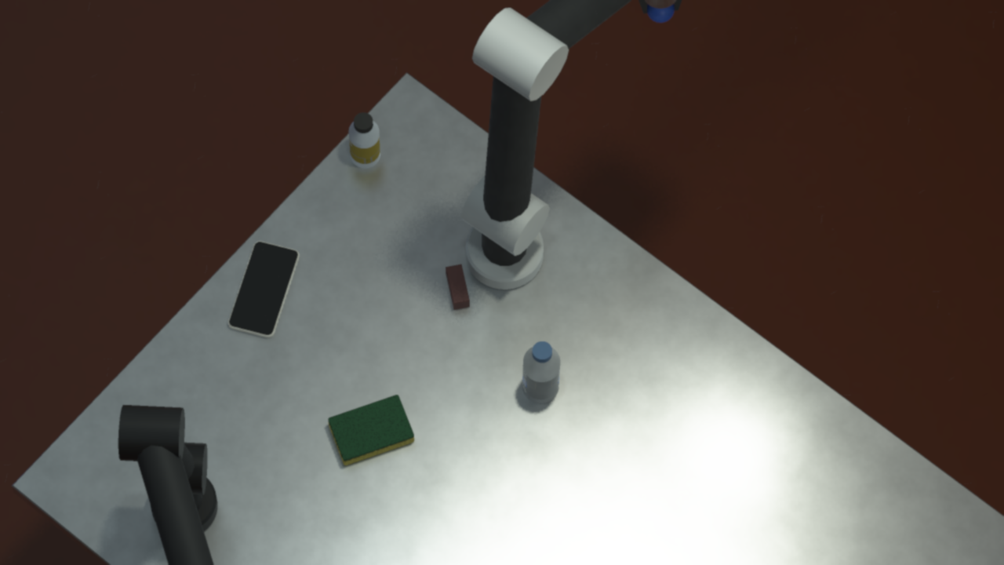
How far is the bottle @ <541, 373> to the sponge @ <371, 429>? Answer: approximately 0.28 m
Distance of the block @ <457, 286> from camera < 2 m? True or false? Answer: false
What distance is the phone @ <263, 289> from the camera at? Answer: approximately 5.47 m
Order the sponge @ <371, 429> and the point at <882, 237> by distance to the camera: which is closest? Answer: the sponge @ <371, 429>
